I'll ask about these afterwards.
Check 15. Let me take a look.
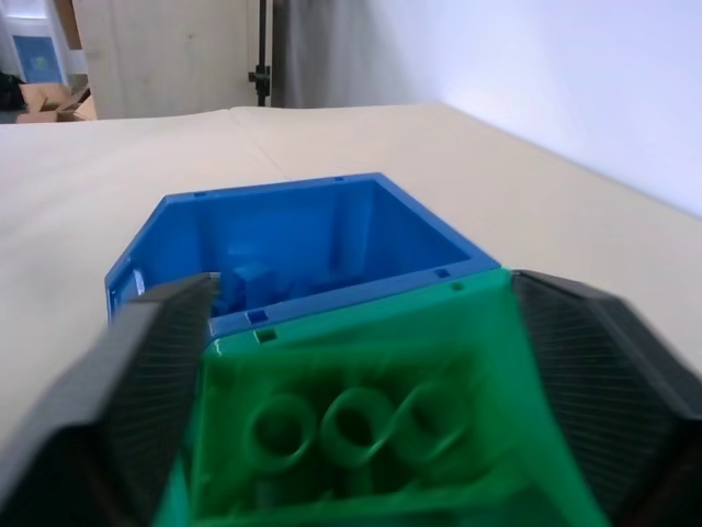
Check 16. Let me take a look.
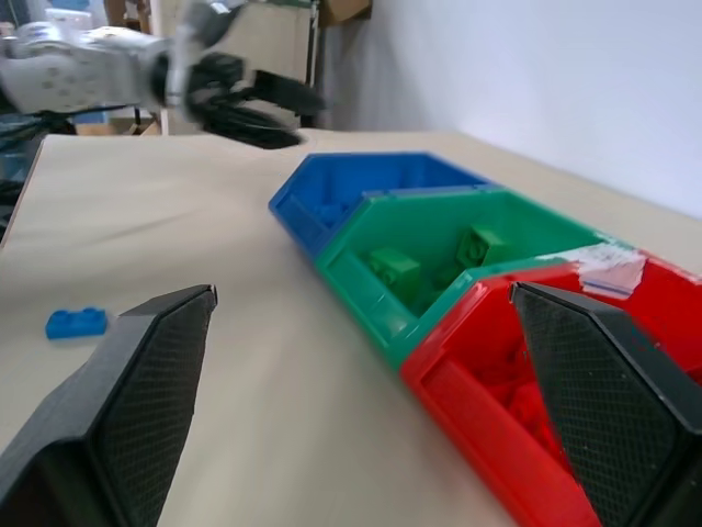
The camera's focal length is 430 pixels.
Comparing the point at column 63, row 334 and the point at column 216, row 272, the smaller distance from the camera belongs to the point at column 63, row 334.
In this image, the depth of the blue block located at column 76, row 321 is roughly 11 inches.
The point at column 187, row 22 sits 12 inches from the camera.
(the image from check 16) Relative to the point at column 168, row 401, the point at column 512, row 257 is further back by 11 inches.
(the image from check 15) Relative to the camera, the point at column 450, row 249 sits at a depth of 9 inches.
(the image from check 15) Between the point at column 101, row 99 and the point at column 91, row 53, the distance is 3 inches.
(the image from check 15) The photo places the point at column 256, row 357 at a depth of 6 inches.
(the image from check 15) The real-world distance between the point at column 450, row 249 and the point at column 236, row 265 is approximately 5 inches.
